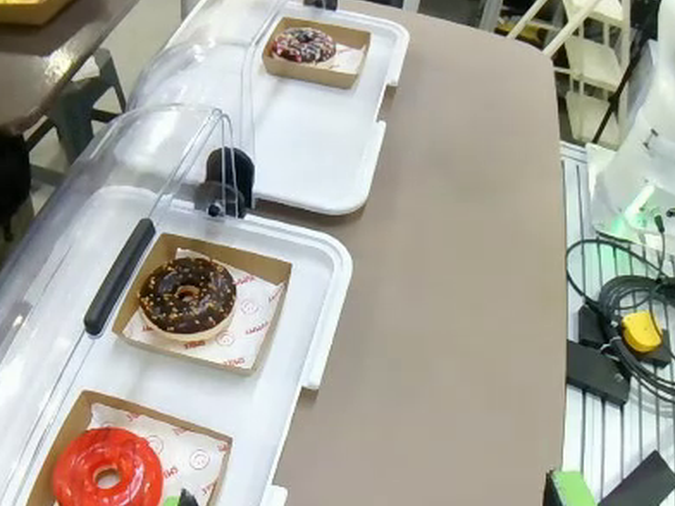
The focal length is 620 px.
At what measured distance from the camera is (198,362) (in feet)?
1.788

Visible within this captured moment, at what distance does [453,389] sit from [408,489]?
11.6 cm

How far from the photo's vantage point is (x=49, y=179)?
1.846m

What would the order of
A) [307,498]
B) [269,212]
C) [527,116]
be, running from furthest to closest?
[527,116]
[269,212]
[307,498]

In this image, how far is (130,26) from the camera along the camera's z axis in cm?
251.2

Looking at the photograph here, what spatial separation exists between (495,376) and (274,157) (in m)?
0.369

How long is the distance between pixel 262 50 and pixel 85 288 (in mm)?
601

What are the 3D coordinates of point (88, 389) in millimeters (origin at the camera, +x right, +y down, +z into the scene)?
(-221, 119, 515)

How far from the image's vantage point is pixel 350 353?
602mm

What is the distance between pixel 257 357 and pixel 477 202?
1.175 ft

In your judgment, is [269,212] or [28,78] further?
[269,212]

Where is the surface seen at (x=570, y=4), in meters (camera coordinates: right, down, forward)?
(0.784, -0.849, 1.897)

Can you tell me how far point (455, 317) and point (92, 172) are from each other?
0.388 metres

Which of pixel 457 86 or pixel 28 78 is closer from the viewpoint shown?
pixel 28 78

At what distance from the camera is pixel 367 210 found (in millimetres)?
729

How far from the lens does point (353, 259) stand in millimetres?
680

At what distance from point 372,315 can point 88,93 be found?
1361mm

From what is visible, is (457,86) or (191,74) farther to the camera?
(457,86)

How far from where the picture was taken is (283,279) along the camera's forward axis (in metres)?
0.626

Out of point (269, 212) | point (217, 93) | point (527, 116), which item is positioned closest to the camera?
point (217, 93)

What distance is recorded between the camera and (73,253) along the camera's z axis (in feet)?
1.358

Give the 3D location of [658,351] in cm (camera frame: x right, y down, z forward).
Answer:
(46.4, 13.4, 81.1)

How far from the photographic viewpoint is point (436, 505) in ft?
1.682
